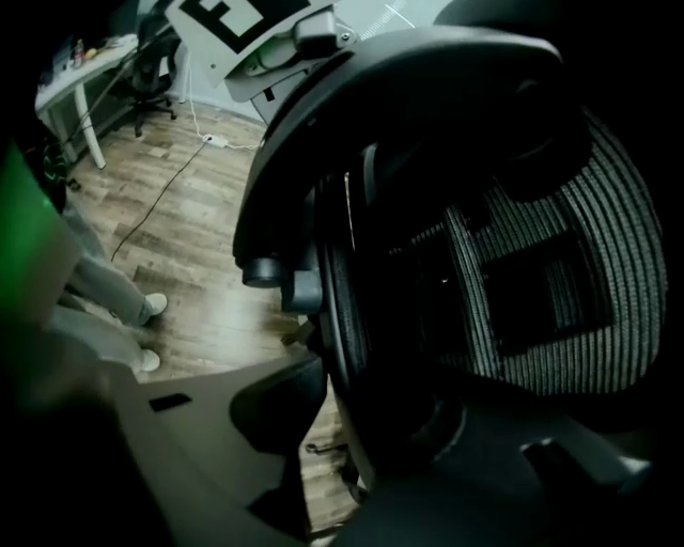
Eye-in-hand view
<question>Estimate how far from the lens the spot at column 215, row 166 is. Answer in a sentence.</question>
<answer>From where the picture was taken, the spot at column 215, row 166 is about 35.4 inches away.</answer>
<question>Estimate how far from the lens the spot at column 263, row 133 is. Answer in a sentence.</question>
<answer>From where the picture was taken, the spot at column 263, row 133 is about 49.3 inches away.</answer>
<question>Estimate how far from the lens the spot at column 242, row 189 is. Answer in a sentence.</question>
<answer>From where the picture was taken, the spot at column 242, row 189 is about 39.6 inches away.</answer>
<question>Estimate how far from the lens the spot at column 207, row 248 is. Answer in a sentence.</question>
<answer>From where the picture was taken, the spot at column 207, row 248 is about 31.1 inches away.</answer>
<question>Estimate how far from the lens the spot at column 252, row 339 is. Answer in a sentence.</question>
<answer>From where the picture was taken, the spot at column 252, row 339 is about 32.1 inches away.</answer>
